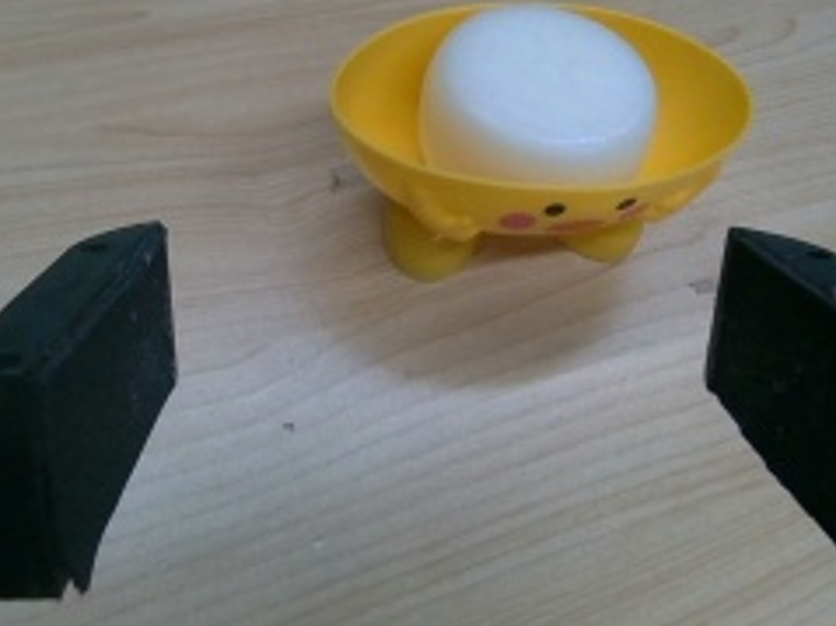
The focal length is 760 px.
How far should the jaws open to grab the white block?
About 6.5 cm across.
